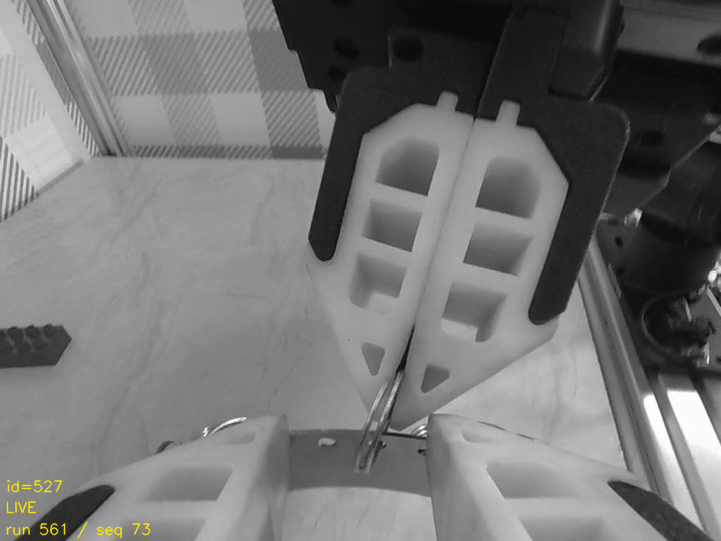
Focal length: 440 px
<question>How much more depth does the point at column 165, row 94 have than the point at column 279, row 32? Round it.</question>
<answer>Close to 10 cm.</answer>
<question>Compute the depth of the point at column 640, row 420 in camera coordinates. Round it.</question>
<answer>Close to 30 cm.</answer>
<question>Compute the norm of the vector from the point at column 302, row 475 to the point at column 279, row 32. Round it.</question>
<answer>My estimate is 66 cm.</answer>
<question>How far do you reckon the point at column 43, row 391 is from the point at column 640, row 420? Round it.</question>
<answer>Best guess: 46 cm.</answer>
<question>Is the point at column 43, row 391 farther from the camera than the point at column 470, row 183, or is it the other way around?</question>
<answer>Looks like the point at column 43, row 391.</answer>
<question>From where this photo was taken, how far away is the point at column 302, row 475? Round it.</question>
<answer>10 cm.</answer>
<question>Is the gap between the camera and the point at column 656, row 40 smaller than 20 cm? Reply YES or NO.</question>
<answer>YES</answer>
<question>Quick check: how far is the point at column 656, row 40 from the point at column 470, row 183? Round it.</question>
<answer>It's about 5 cm.</answer>
